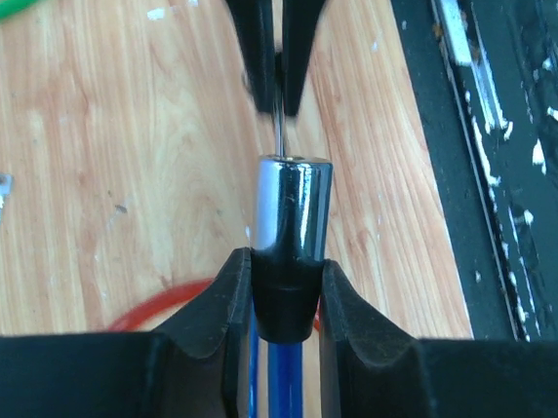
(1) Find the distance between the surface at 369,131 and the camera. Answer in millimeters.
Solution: 299 millimeters
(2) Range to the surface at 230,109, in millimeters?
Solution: 319 millimeters
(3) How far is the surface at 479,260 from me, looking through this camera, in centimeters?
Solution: 28.8 centimeters
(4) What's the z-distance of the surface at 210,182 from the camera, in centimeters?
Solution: 31.5 centimeters
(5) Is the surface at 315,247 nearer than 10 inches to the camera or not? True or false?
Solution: true
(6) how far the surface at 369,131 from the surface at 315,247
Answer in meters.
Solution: 0.194 meters
